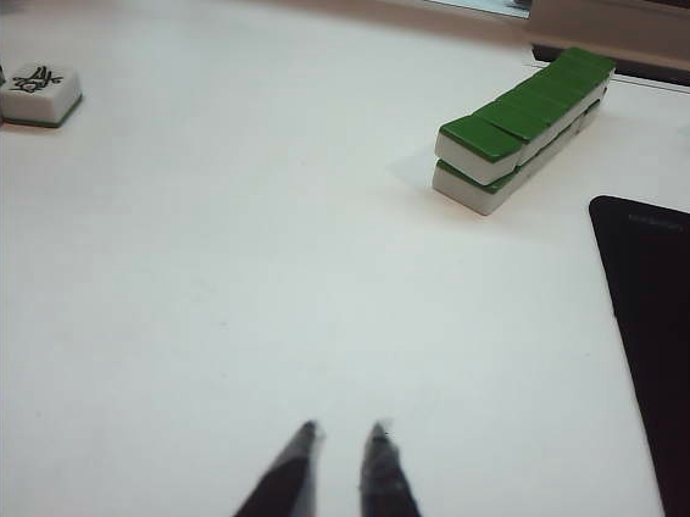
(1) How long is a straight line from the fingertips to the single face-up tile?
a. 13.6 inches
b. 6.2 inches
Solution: a
